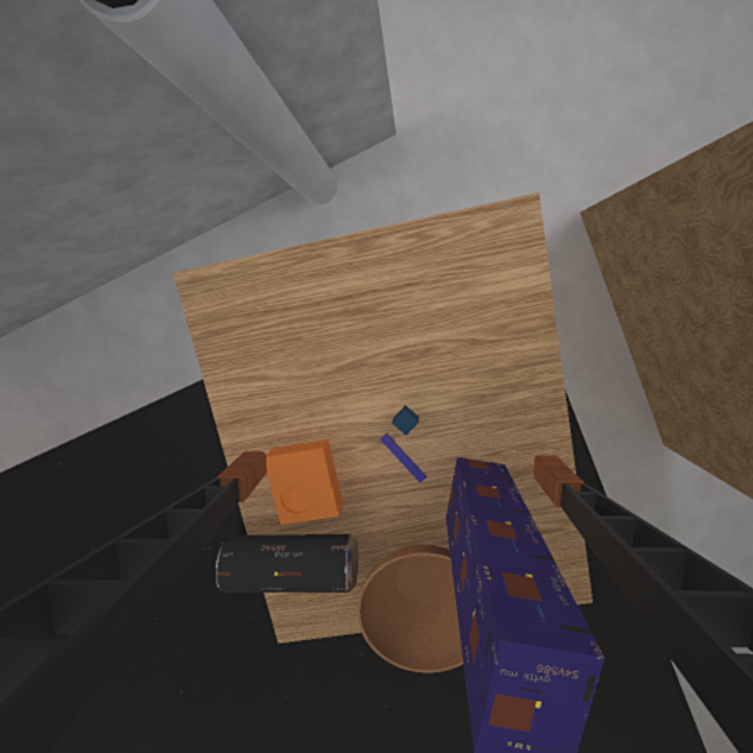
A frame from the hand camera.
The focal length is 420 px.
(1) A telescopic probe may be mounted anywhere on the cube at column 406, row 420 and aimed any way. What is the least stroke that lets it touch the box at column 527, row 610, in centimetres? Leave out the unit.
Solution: 5.5
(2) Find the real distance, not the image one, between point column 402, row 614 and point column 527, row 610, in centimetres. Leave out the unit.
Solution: 26.4
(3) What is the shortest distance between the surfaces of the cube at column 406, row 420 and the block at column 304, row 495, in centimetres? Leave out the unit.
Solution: 6.9
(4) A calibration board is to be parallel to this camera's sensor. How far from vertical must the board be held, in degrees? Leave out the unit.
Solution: 78
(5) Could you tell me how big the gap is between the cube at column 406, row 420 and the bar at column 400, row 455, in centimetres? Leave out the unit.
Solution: 1.6
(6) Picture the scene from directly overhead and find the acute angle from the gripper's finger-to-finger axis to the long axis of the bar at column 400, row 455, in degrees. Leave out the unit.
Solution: 48
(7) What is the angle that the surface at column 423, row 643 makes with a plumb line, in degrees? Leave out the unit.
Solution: 32
